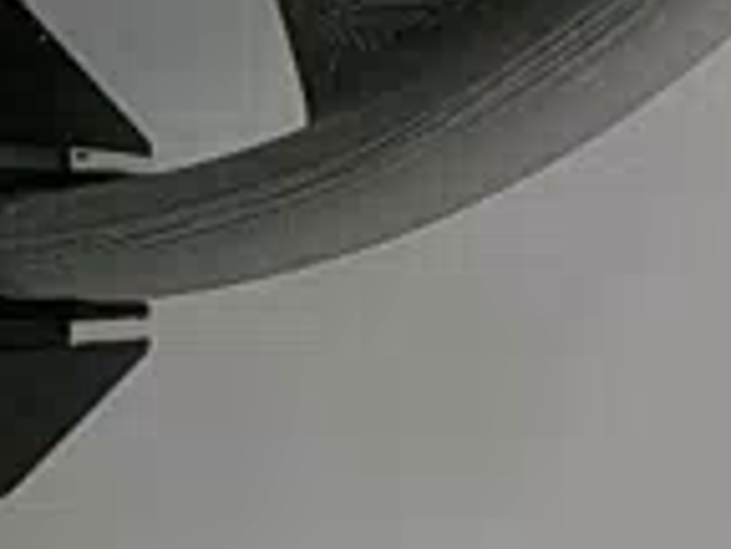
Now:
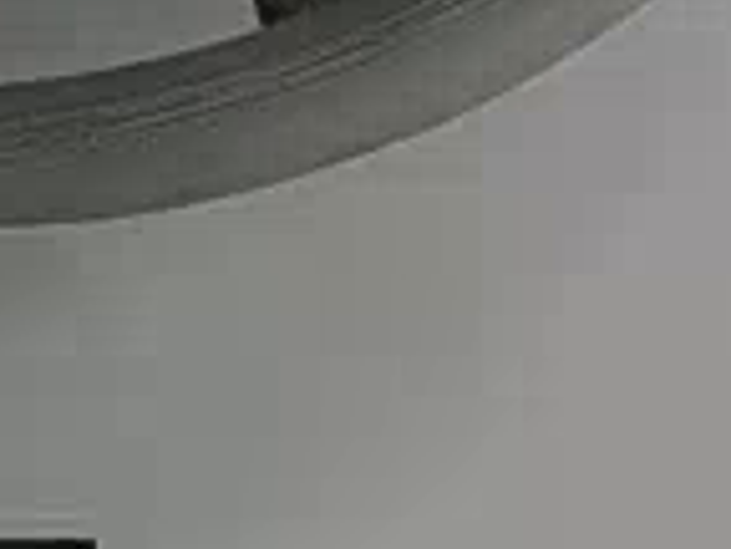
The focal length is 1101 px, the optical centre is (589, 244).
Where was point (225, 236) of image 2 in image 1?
[315, 267]
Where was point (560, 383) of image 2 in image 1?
[607, 393]
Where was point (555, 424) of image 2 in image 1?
[603, 428]
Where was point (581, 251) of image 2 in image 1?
[623, 277]
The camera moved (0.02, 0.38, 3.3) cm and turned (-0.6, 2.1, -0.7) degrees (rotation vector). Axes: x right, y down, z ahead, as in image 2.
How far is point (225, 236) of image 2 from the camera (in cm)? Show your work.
In image 1: (315, 267)
Lens distortion: small
With the camera's turn undone = (315, 267) rotated by (0.6, -2.1, 0.7) degrees = (272, 252)
Parallax in x = 272 - 225 = 47 px
Pixels from centre = 272 - 589 = -317 px
Depth = (focal length * move right - pixels from centre * move ahead) / parallax = (1101 * 0.02 - (-317) * 3.3) / 47 = (22.02 - (-1046.1)) / 47 = 1068.12 / 47 = 22.7 cm
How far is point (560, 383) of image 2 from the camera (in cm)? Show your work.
In image 1: (607, 393)
Lens distortion: small
With the camera's turn undone = (607, 393) rotated by (0.6, -2.1, 0.7) degrees = (565, 381)
Parallax in x = 565 - 560 = 5 px, too small to triangulate
Depth by eye ~ 22.2 cm
